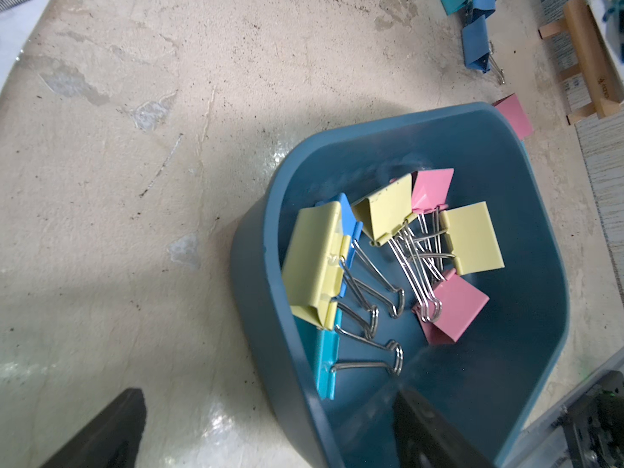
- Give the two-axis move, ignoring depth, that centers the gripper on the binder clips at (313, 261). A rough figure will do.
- right by 0.02 meters, up by 0.02 meters
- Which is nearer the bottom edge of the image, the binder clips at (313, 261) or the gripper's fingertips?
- the gripper's fingertips
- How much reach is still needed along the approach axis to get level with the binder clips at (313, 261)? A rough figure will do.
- 0.05 meters
